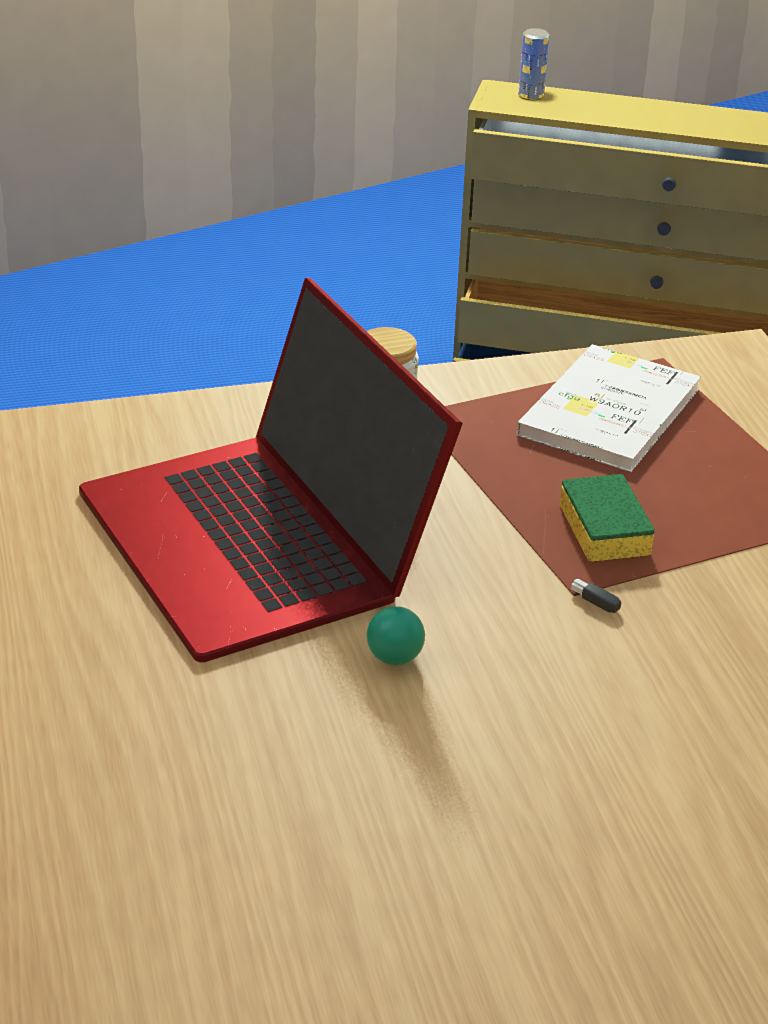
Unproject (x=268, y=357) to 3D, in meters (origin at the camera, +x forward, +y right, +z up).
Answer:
(3.969, -0.256, 0.343)

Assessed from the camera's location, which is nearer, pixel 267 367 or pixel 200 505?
pixel 200 505

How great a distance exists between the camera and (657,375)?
215.7cm

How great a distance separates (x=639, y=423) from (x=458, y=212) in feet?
8.577

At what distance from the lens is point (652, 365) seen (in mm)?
2176

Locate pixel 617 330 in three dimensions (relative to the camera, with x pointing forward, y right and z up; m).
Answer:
(3.676, 0.480, 0.373)

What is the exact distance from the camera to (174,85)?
4230mm

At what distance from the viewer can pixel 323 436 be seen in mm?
1915

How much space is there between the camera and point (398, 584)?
1.799 meters

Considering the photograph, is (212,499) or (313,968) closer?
(313,968)

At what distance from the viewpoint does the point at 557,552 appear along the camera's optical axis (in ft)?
6.199

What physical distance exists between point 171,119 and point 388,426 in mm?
2652

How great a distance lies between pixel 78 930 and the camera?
1451mm

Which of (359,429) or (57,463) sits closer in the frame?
(359,429)

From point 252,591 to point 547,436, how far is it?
0.441 metres

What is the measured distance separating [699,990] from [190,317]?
2.892 meters

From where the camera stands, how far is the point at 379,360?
1828 millimetres
